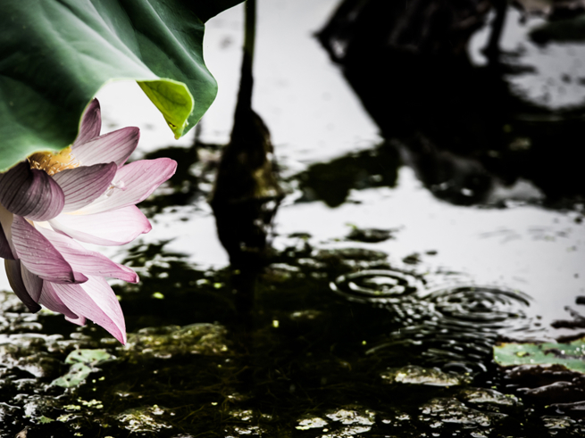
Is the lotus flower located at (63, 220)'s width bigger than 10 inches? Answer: No
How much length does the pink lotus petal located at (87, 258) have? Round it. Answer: 4 inches
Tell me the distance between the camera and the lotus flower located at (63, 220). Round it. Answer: 43 inches
